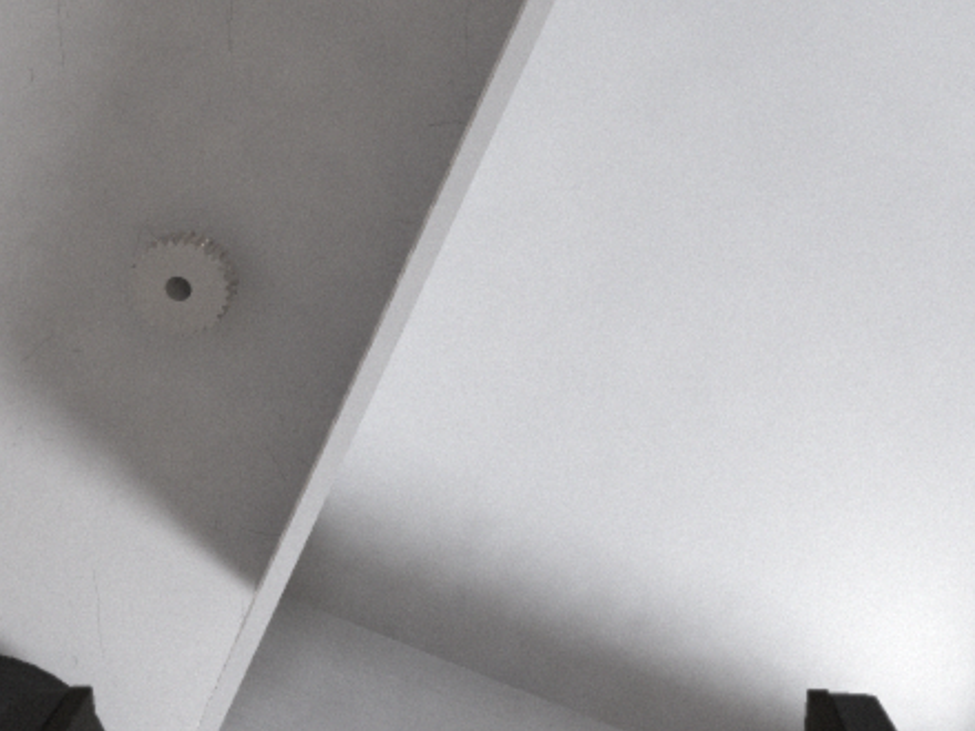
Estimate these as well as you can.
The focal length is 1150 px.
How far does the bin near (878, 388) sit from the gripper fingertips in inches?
That's about 11.2 in.
